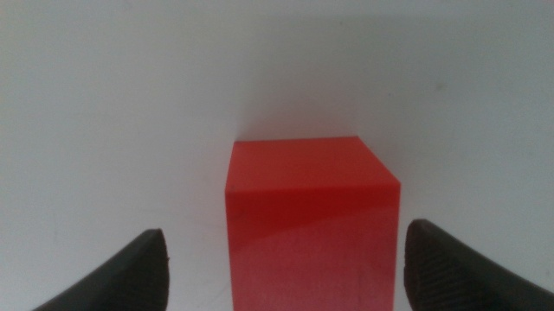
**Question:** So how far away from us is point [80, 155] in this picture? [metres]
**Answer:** Depth: 0.162 metres.

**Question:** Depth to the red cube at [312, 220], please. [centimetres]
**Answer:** Around 11.7 centimetres.

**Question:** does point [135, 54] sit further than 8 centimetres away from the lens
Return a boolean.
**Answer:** true

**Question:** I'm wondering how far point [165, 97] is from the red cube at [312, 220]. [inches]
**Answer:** The distance is about 3.1 inches.

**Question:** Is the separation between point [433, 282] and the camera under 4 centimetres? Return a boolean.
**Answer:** false

